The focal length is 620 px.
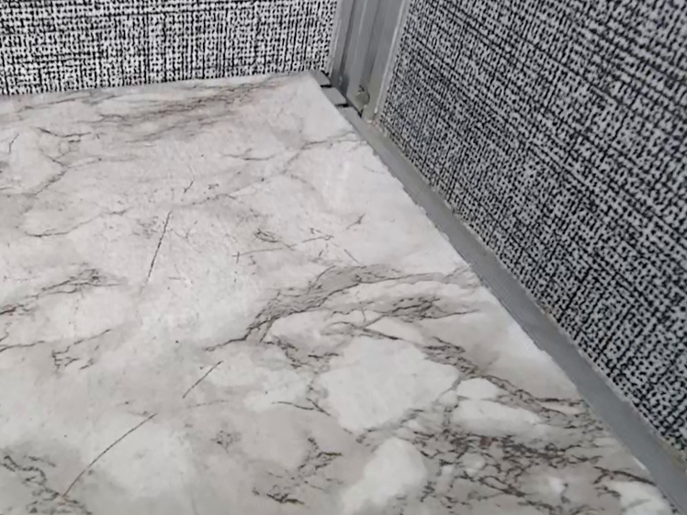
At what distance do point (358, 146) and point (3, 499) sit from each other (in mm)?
290

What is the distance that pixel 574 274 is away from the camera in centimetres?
38.6

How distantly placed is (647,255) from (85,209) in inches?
11.04

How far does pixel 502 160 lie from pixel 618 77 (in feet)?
0.266

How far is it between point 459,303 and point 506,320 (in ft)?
0.068

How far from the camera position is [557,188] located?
0.397 m

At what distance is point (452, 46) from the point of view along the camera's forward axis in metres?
0.456

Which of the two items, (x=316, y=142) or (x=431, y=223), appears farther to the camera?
(x=316, y=142)

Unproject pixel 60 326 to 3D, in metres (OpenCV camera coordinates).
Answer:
(-0.118, 0.026, 0.238)

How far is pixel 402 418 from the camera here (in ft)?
0.792

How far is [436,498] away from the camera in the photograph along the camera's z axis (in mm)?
217

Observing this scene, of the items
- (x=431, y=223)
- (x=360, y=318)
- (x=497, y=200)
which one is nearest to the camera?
(x=360, y=318)

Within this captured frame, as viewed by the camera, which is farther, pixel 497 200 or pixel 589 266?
pixel 497 200

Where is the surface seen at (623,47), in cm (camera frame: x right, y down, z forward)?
(13.0, -9.3, 36.0)

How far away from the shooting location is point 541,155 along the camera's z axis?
405 millimetres

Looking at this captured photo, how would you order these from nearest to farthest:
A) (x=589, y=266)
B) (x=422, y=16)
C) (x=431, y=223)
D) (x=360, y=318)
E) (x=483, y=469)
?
(x=483, y=469)
(x=360, y=318)
(x=431, y=223)
(x=589, y=266)
(x=422, y=16)

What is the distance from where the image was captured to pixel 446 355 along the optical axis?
0.895 feet

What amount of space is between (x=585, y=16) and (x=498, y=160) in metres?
0.085

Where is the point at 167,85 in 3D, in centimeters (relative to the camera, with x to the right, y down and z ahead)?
(-12.4, -11.0, 42.7)

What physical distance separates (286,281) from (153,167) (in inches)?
4.52

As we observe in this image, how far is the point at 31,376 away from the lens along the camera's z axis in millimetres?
215

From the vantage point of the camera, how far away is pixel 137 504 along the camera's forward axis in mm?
188

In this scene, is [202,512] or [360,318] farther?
[360,318]
